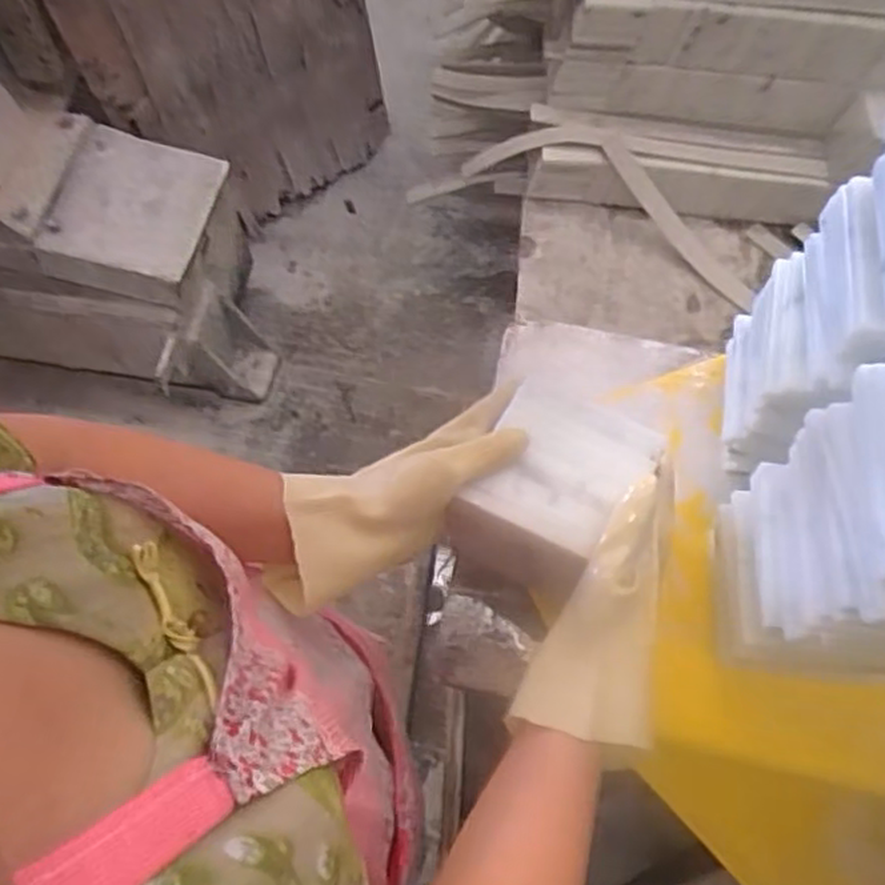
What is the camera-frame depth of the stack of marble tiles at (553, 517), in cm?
54.0
